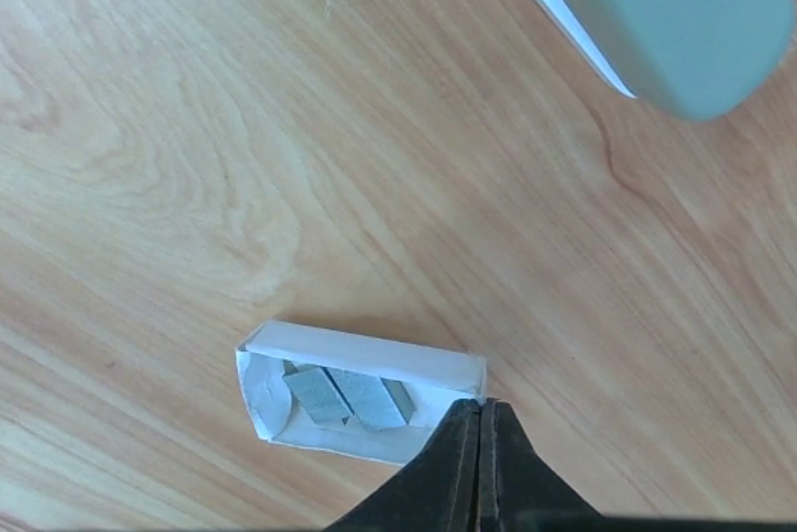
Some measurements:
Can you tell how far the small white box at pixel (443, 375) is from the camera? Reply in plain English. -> The depth is 15 cm.
